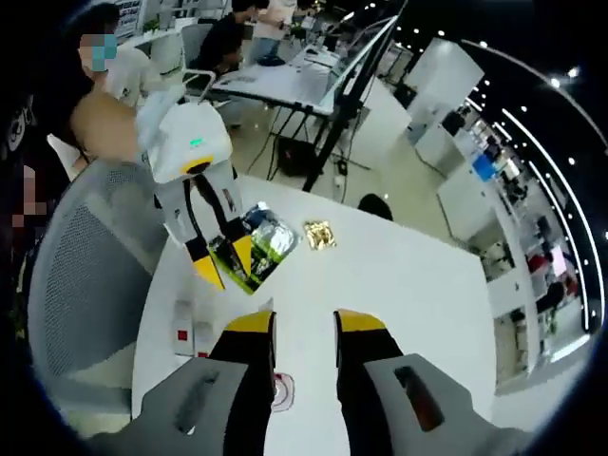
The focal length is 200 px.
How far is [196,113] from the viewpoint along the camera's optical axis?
118 mm

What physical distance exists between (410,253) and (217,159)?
21.31 inches

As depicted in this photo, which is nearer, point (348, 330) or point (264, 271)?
point (348, 330)

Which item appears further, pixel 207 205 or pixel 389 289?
pixel 389 289

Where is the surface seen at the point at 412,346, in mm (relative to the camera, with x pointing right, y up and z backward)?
(249, -284, -355)

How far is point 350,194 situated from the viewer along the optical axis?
5.732 ft

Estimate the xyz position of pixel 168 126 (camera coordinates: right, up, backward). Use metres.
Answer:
(-0.099, 0.071, -0.107)

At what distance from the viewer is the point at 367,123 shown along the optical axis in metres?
1.686

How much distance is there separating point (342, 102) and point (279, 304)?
536 mm

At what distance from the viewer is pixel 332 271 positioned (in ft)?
1.299

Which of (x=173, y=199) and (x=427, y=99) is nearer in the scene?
(x=173, y=199)

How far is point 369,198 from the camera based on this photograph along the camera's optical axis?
4.476 feet

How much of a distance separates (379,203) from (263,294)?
4.047 feet

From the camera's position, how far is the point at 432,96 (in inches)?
108.16

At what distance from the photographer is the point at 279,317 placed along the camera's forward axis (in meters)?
0.309

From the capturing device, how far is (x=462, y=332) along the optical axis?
0.423 metres

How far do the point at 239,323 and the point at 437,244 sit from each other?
70.9 centimetres

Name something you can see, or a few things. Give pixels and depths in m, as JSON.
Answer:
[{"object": "gold foil packet", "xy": [319, 235], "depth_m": 0.431}]
